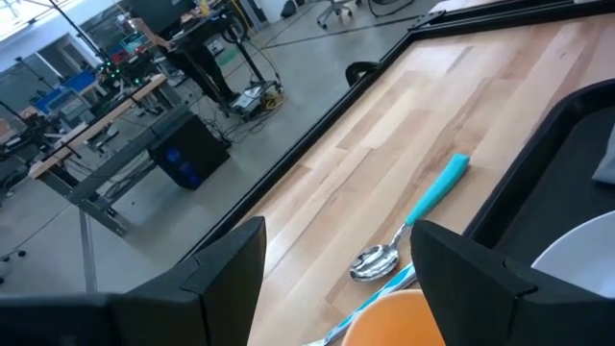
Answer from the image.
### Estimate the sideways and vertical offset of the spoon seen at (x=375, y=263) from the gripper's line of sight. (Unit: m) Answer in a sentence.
To point right at the spoon seen at (x=375, y=263), I need to shift 0.055 m right and 0.137 m down.

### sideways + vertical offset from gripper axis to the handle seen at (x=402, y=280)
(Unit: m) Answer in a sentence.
Before approaching the handle seen at (x=402, y=280), the arm must first move 0.076 m right and 0.138 m down.

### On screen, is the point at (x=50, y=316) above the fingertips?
No.

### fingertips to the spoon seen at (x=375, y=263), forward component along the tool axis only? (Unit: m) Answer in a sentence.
Moving straight along its axis, the tool tip reaches the level of the spoon seen at (x=375, y=263) after 0.171 m.

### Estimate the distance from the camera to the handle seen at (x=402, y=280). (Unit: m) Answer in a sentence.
From the viewpoint of this photo, the handle seen at (x=402, y=280) is 0.294 m away.

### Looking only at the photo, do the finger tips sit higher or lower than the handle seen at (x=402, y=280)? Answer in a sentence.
In the photo, the finger tips appear higher than the handle seen at (x=402, y=280).

